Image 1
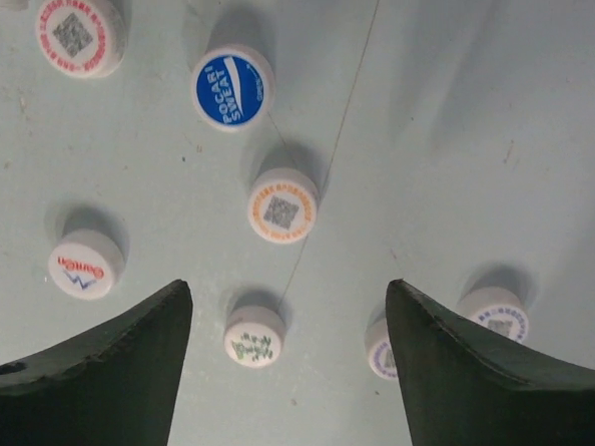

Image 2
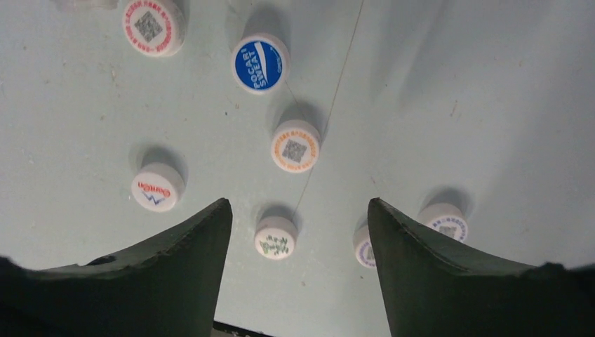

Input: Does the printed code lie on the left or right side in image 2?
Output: Left.
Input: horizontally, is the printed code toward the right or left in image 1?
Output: Left.
